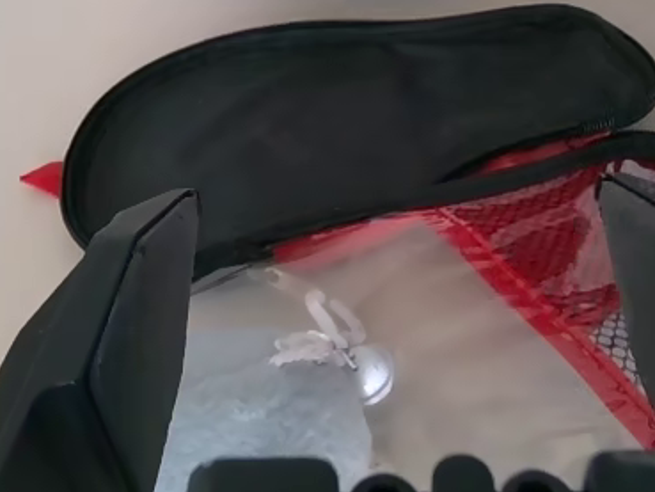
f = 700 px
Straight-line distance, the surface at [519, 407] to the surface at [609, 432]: 2.7cm.
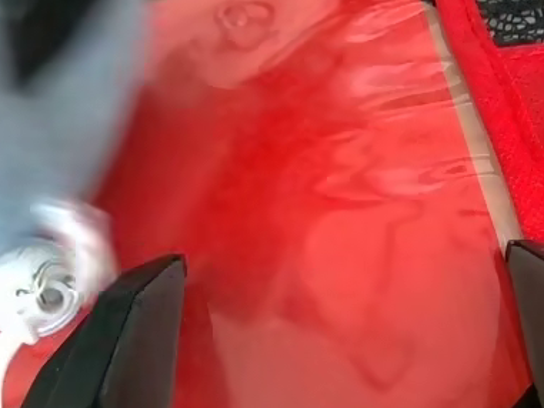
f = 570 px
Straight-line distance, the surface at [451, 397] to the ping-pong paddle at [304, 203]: 5.3cm.
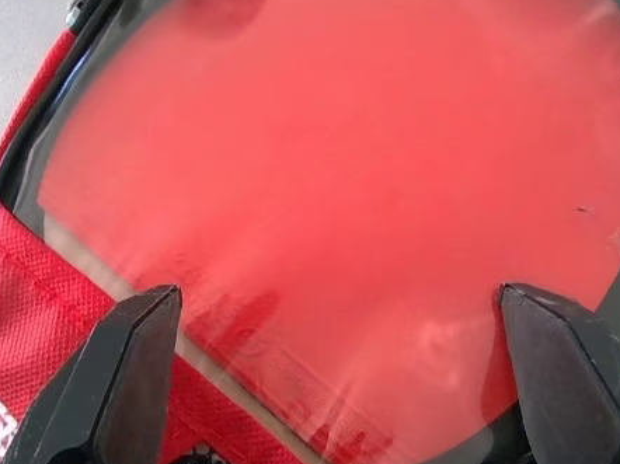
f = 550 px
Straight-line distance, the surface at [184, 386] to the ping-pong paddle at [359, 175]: 6.7cm.
